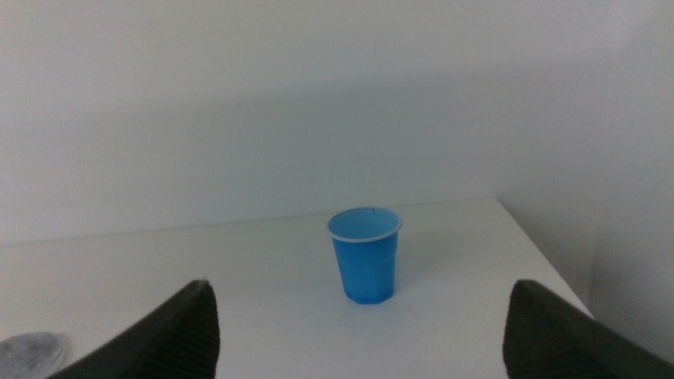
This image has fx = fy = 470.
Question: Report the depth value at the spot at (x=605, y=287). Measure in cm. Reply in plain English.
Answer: The z-distance from the camera to the spot at (x=605, y=287) is 67.0 cm.

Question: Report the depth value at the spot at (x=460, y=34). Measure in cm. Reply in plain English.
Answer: The z-distance from the camera to the spot at (x=460, y=34) is 58.6 cm.

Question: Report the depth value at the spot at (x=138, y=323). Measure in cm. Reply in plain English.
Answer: The z-distance from the camera to the spot at (x=138, y=323) is 9.4 cm.

